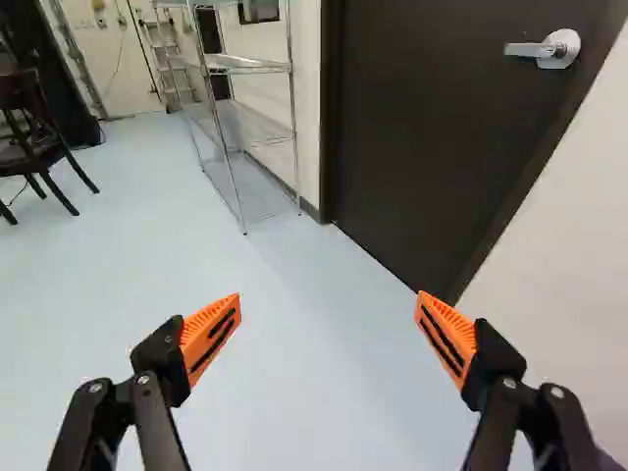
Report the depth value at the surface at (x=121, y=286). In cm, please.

116.0 centimeters, roughly.

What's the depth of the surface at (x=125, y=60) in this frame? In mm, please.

It's about 4000 millimeters away.

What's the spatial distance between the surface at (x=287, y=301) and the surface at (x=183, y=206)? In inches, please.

Close to 48.4 inches.

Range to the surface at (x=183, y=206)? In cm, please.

The surface at (x=183, y=206) sits about 174.2 centimeters away.

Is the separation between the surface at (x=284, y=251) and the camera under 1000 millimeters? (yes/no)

No.

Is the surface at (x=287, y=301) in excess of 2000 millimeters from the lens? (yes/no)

No.

